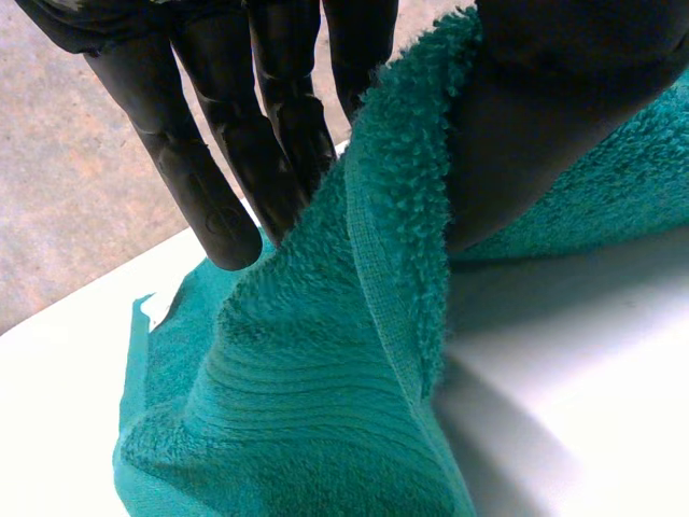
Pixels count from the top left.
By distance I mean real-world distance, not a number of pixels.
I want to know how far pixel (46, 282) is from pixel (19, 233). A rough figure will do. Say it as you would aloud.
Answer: seventy-nine millimetres
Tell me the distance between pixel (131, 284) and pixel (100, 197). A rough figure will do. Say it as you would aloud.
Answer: one hundred sixty millimetres
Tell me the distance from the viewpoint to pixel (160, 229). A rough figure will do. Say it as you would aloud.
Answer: six hundred fifty-seven millimetres
